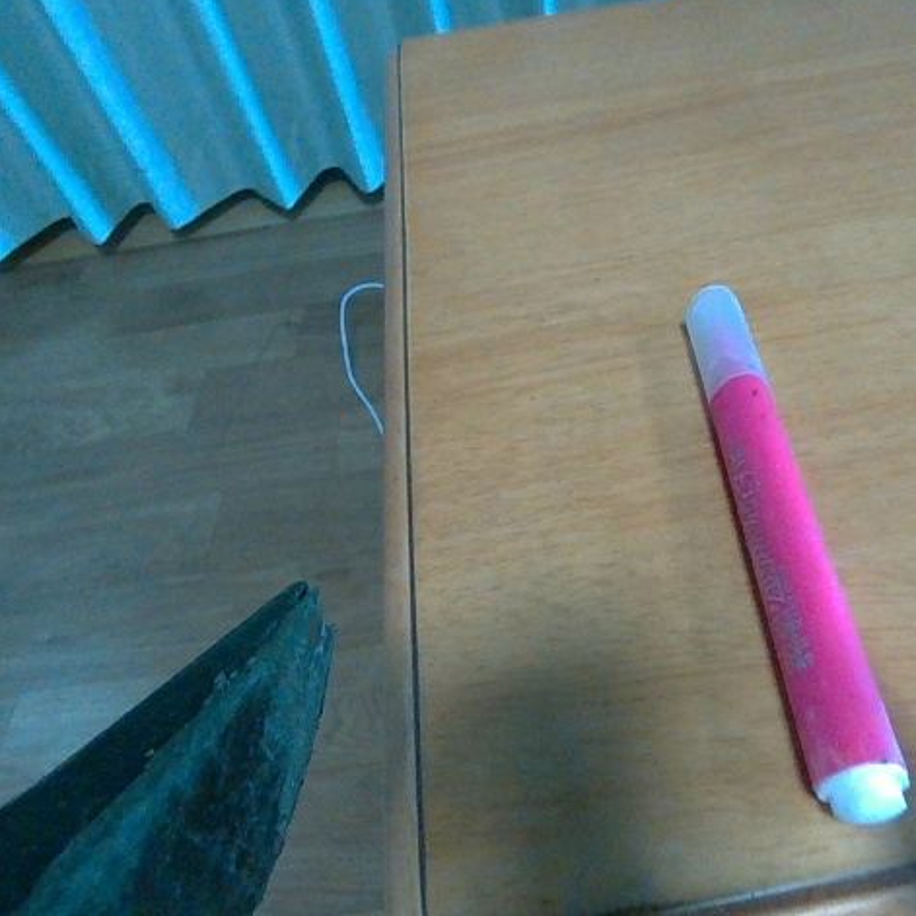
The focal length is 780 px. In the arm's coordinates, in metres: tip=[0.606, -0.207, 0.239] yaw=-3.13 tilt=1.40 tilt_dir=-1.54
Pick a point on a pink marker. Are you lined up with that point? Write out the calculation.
Pink marker: pixel (858, 775)
Where the gripper would land if lowered vertically: (633, 828)
Offset right in the picture ≈ 0.038 m
Offset up in the picture ≈ 0.001 m
Picture right, in the arm's axes = (cos(yaw), sin(yaw)) = (cos(-3.13), sin(-3.13)) = (-1.000, -0.012)
Picture up, in the arm's axes = (-sin(yaw), cos(yaw)) = (0.012, -1.000)
Move = offset right · picture right + offset up · picture up = 0.038 · (-1.000, -0.012) + 0.001 · (0.012, -1.000) = (-0.038, -0.001) m
Goal = tip + move = (0.606, -0.207) + (-0.038, -0.001) = (0.568, -0.208) m
Length of the move = √((-0.038)² + (-0.001)²) = 0.038 m
Lined up (within 0.02 m)? 0.038 ≥ 0.02, so no
